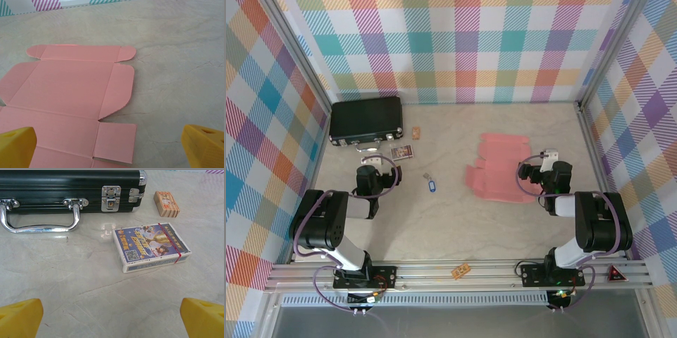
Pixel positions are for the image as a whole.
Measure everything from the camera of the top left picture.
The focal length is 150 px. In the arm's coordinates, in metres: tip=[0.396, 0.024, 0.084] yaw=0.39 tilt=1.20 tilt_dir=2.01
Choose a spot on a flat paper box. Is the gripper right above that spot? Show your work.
Flat paper box: at (70, 86)
Spot straight below the gripper: (118, 162)
Gap right in the picture ≈ -0.065 m
Gap up in the picture ≈ 0.104 m
Picture right, in the arm's axes = (cos(yaw), sin(yaw)) = (cos(0.39), sin(0.39)) = (0.925, 0.380)
Picture up, in the arm's axes = (-sin(yaw), cos(yaw)) = (-0.380, 0.925)
Move = gap right × picture right + gap up × picture up = -0.065 × (0.925, 0.380) + 0.104 × (-0.380, 0.925) = (-0.100, 0.071) m
Target = tip + move = (0.396, 0.024) + (-0.100, 0.071) = (0.296, 0.095) m
Distance to move = √((-0.100)² + 0.071²) = 0.123 m
Lined up (within 0.02 m)? 0.123 ≥ 0.02, so no
